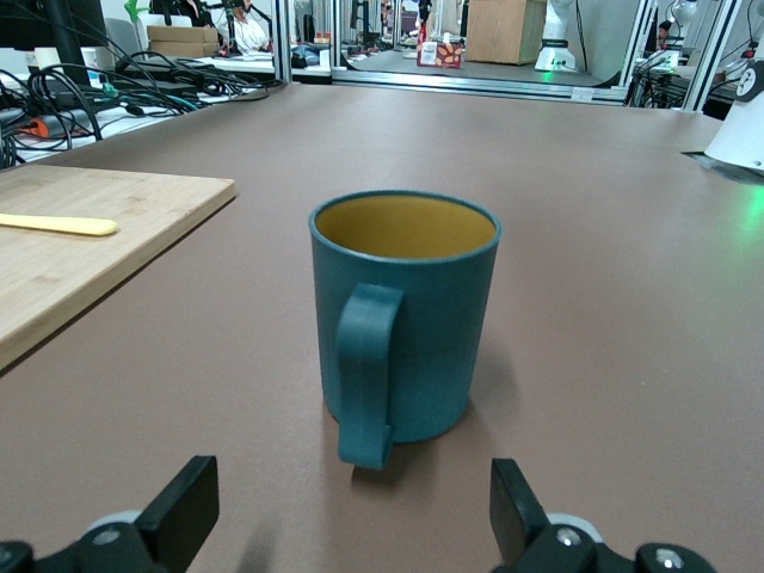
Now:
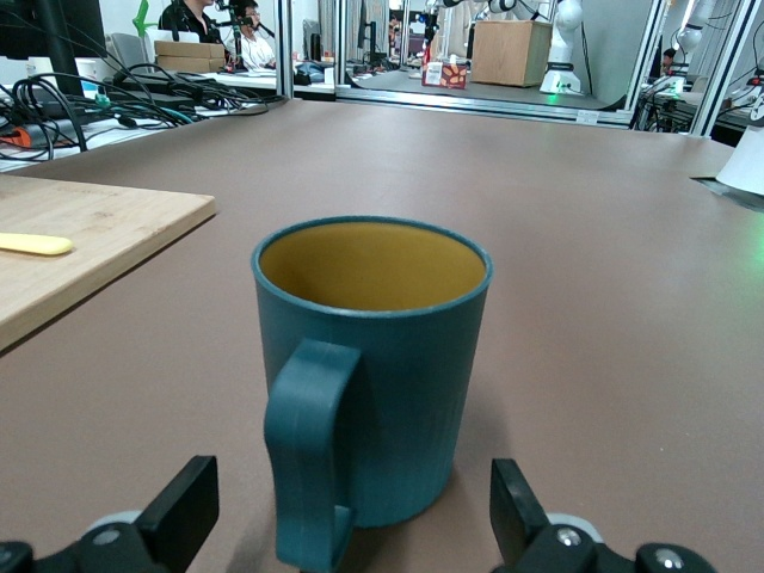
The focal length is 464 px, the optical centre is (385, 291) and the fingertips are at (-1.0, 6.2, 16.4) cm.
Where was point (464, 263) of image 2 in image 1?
[477, 225]
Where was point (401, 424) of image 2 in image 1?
[432, 353]
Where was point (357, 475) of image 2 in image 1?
[397, 396]
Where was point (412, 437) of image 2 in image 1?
[440, 365]
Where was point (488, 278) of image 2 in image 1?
[499, 236]
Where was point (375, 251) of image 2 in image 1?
[401, 218]
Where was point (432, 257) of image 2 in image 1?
[450, 222]
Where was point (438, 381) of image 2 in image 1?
[460, 318]
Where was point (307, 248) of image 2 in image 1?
[347, 216]
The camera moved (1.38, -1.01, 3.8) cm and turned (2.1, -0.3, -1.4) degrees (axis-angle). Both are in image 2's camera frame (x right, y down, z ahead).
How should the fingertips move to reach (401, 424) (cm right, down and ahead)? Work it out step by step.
In image 1: (432, 353)
Lens distortion: small
Corrected for the turn = (432, 353) rotated by (-2.1, 0.3, 1.4) degrees = (433, 372)
Parallax in y = 372 − 424 = -52 px
Pixels from centre = 372 − 291 = 81 px
Depth = (focal length × move down − pixels from centre × move ahead) ÷ parallax = (464 × (-1.01) − 81 × 3.8) ÷ (-52) = (-468.64 − 307.8) ÷ (-52) = -776.44 ÷ (-52) = 14.9 cm
Right of the camera = (x − centre x) × depth ÷ focal length = (401 − 385) × 14.9 ÷ 464 = 0.5 cm
Down from the camera = (y − centre y) × depth ÷ focal length = (424 − 291) × 14.9 ÷ 464 = 4.3 cm
From the fingertips = (right, down, depth) − fingertips = (0.5, 4.3, 14.9) − (-1.0, 6.2, 16.4) = (1.5, -1.9, -1.5) cm
Is that point where the fingertips would close? no
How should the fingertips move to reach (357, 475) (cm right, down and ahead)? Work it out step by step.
In image 1: (397, 396)
Lens distortion: small
Corrected for the turn = (397, 396) rotated by (-2.1, 0.3, 1.4) degrees = (397, 414)
Parallax in y = 414 − 475 = -61 px
Pixels from centre = 414 − 291 = 123 px
Depth = (focal length × move down − pixels from centre × move ahead) ÷ parallax = (464 × (-1.01) − 123 × 3.8) ÷ (-61) = (-468.64 − 467.4) ÷ (-61) = -936.04 ÷ (-61) = 15.3 cm
Right of the camera = (x − centre x) × depth ÷ focal length = (357 − 385) × 15.3 ÷ 464 = -0.9 cm
Down from the camera = (y − centre y) × depth ÷ focal length = (475 − 291) × 15.3 ÷ 464 = 6.1 cm
From the fingertips = (right, down, depth) − fingertips = (-0.9, 6.1, 15.3) − (-1.0, 6.2, 16.4) = (0.1, -0.1, -1.1) cm
Is that point where the fingertips would close? yes
